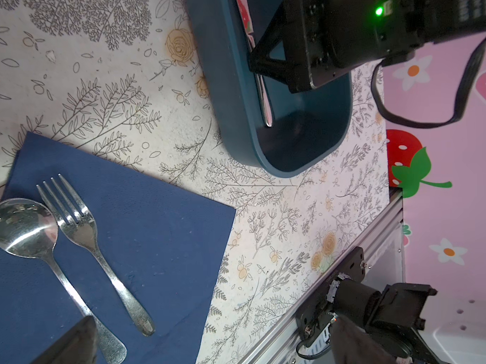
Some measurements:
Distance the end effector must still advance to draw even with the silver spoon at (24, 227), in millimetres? 76 millimetres
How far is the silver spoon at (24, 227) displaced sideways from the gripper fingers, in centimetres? left 12.9 centimetres
